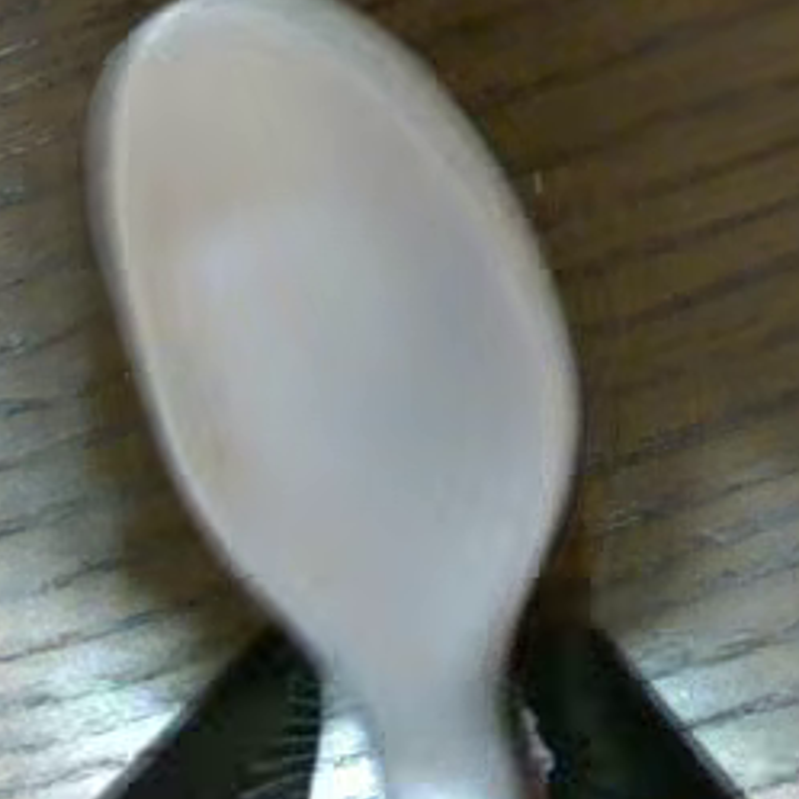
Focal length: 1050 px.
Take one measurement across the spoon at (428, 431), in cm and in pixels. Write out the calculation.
Real size: about 3.4 cm
Opposite edges: (192, 507), (577, 384)
Apparent size = sqrt((577 - 192)^2 + (507 - 384)^2) = 404 px
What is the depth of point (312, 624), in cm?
8.9
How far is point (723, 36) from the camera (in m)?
0.080
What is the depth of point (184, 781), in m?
0.067
